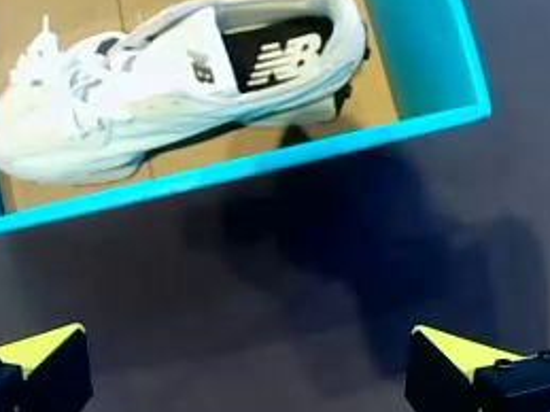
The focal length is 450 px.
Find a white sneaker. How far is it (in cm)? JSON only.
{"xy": [213, 64], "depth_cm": 25.2}
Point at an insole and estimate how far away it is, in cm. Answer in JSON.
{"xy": [270, 54], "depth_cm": 31.8}
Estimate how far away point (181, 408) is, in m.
0.362
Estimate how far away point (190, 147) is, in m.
0.362
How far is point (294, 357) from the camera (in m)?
0.362
